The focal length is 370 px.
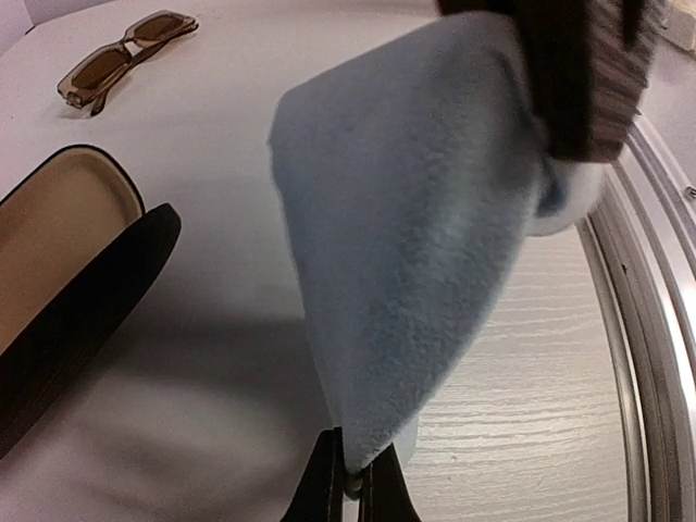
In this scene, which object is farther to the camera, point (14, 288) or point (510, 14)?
point (14, 288)

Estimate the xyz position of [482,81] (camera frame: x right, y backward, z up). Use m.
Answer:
(0.017, -0.038, 0.020)

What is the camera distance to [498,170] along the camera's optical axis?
1.64 inches

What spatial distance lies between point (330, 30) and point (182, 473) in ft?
1.092

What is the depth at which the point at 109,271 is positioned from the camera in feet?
0.318

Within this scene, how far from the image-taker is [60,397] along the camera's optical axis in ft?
0.396

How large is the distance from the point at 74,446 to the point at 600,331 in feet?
0.763

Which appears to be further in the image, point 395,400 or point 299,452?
point 299,452

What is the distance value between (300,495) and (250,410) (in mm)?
66

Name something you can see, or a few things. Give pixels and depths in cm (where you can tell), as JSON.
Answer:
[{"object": "pale blue cloth", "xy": [414, 250], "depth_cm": 4.9}, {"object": "brown sunglasses", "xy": [125, 49], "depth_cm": 24.0}, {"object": "open black case", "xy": [65, 283]}, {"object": "white table", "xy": [218, 143], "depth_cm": 20.2}]

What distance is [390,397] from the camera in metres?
0.061

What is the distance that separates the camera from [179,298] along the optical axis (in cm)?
14.8

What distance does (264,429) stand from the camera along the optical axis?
0.120 m

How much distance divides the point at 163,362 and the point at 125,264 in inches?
1.99

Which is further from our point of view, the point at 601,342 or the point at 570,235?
the point at 570,235

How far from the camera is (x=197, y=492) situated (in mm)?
106

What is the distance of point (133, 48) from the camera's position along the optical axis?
9.92 inches

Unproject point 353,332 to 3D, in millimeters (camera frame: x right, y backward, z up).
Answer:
(3, -62, -13)
